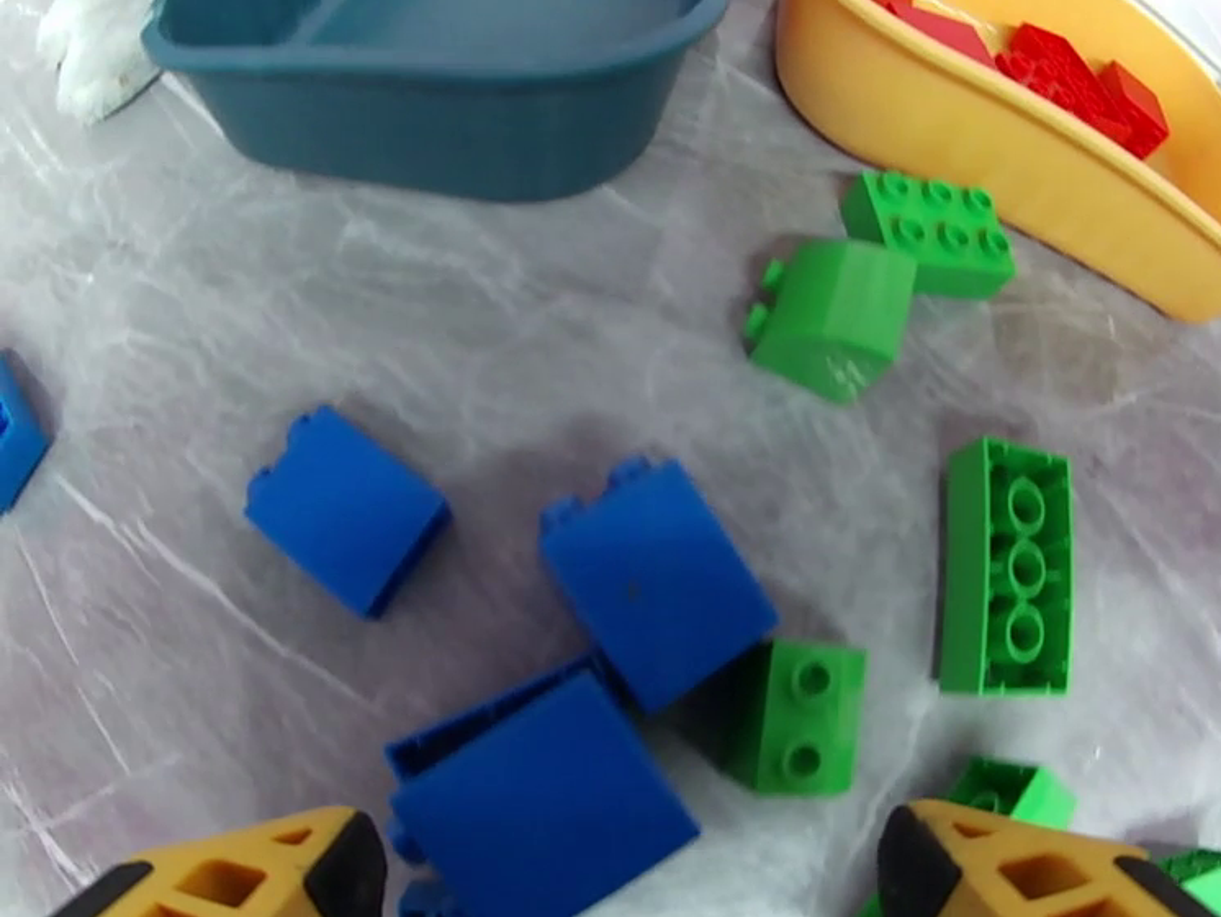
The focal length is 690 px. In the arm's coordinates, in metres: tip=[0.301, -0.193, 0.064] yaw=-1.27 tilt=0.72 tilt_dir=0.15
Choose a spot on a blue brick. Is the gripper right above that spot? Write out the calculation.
Blue brick: pixel (337, 503)
Going straight down, the gripper lands at: (646, 837)
Error right in the picture ≈ -0.060 m
Error up in the picture ≈ 0.059 m
Picture right, in the arm's axes = (cos(yaw), sin(yaw)) = (cos(-1.27), sin(-1.27)) = (0.296, -0.955)
Picture up, in the arm's axes = (-sin(yaw), cos(yaw)) = (0.955, 0.296)
Move = error right × picture right + error up × picture up = -0.060 × (0.296, -0.955) + 0.059 × (0.955, 0.296) = (0.039, 0.075) m
Target = tip + move = (0.301, -0.193) + (0.039, 0.075) = (0.340, -0.118) m
Length of the move = √(0.039² + 0.075²) = 0.085 m
Lined up (within 0.02 m)? 0.085 ≥ 0.02, so no
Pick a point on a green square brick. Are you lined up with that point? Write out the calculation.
Green square brick: pixel (943, 223)
Going straight down, the gripper lands at: (646, 837)
Error right in the picture ≈ 0.092 m
Error up in the picture ≈ 0.144 m
Picture right, in the arm's axes = (cos(yaw), sin(yaw)) = (cos(-1.27), sin(-1.27)) = (0.296, -0.955)
Picture up, in the arm's axes = (-sin(yaw), cos(yaw)) = (0.955, 0.296)
Move = error right × picture right + error up × picture up = 0.092 × (0.296, -0.955) + 0.144 × (0.955, 0.296) = (0.165, -0.045) m
Target = tip + move = (0.301, -0.193) + (0.165, -0.045) = (0.466, -0.238) m
Length of the move = √(0.165² + (-0.045)²) = 0.171 m
Lined up (within 0.02 m)? 0.171 ≥ 0.02, so no
